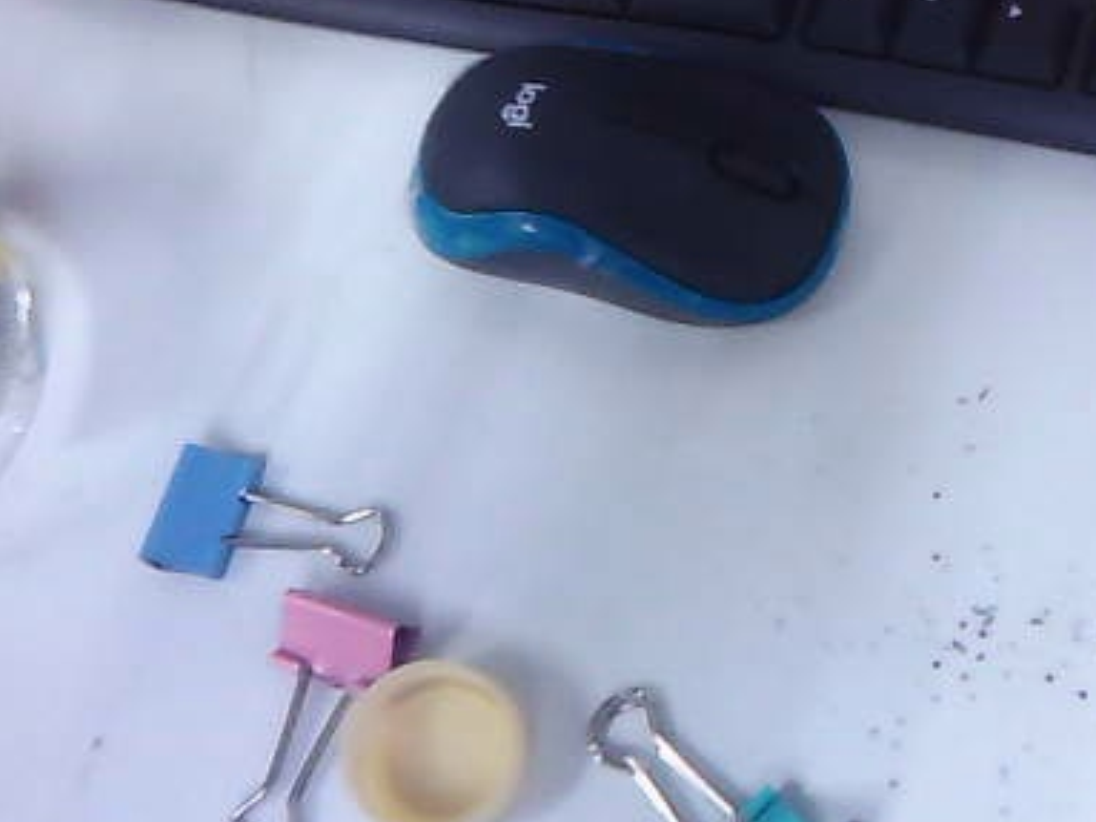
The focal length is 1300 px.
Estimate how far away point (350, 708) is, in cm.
25.8
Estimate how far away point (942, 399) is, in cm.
27.1
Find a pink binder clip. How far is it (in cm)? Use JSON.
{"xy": [333, 642], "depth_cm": 25.6}
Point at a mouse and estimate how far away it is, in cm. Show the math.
Location: (671, 187)
Edges: (427, 127), (838, 230)
Apparent span = sqrt((838 - 427)^2 + (230 - 127)^2) = 424 px
Real span ≈ 9.2 cm
Distance from the camera = focal length * real span / apparent span = 1300 * 9.2 / 424 = 28.2 cm
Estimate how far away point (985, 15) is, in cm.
28.9
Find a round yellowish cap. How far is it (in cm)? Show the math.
Location: (433, 746)
Edges: (344, 748), (525, 748)
Apparent span = 525 - 344 = 181 px
Real span ≈ 3.4 cm
Distance from the camera = focal length * real span / apparent span = 1300 * 3.4 / 181 = 24.4 cm
